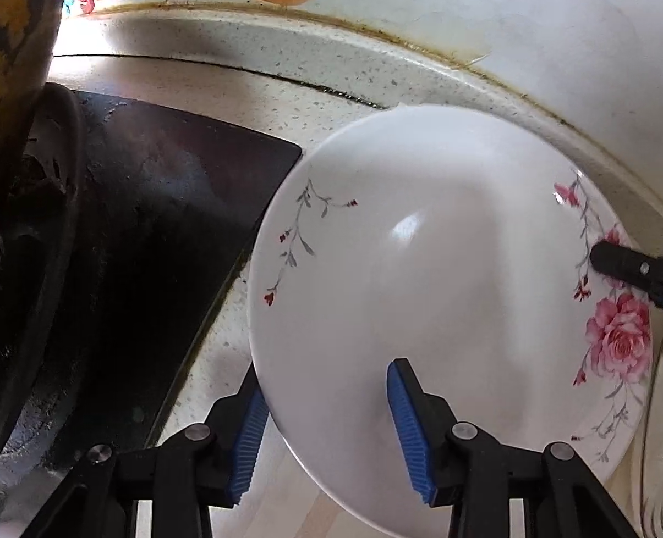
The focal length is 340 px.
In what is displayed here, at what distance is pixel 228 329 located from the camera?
141 millimetres

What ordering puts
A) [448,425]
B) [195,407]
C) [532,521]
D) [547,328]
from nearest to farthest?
[532,521], [448,425], [195,407], [547,328]

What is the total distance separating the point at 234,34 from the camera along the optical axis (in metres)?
0.188

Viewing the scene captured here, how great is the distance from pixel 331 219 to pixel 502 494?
12.4cm

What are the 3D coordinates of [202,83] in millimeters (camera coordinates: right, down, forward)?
(-88, -128, 195)

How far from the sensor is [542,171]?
0.167m

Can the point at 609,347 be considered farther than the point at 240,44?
No

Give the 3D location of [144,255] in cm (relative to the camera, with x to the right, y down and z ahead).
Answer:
(-9.2, -0.7, 14.9)

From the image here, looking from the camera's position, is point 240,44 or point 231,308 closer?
point 231,308

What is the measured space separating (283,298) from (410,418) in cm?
6.5

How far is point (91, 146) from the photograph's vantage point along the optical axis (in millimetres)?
171

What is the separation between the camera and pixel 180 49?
0.205m

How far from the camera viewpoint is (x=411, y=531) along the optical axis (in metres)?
0.091

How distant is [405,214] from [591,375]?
0.137 m

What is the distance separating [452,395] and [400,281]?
60 millimetres

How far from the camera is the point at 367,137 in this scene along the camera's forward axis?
15.4 centimetres

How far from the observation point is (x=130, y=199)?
0.158 m

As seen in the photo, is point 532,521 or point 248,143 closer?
point 532,521

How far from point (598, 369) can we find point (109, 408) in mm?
249

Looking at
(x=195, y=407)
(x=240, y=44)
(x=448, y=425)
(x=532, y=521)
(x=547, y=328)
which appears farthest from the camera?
(x=240, y=44)

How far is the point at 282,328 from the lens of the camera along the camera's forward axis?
4.86 inches

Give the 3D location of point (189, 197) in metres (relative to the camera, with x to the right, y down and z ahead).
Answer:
(-0.073, -0.037, 0.162)

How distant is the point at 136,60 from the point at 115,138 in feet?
0.328
